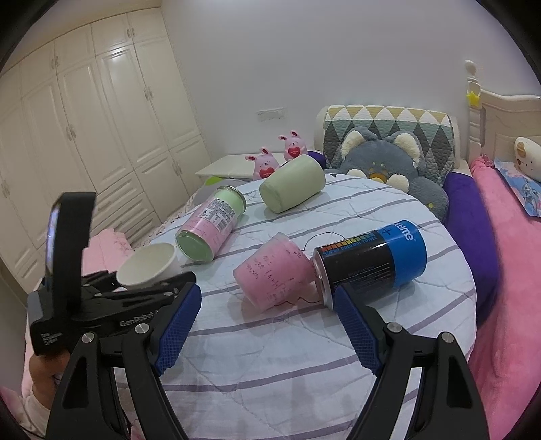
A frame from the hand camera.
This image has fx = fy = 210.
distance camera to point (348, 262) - 6.6 in
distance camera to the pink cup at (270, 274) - 7.6 in
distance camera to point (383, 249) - 6.5 in
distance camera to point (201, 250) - 11.2 in
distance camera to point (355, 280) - 6.5 in
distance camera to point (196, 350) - 7.6 in
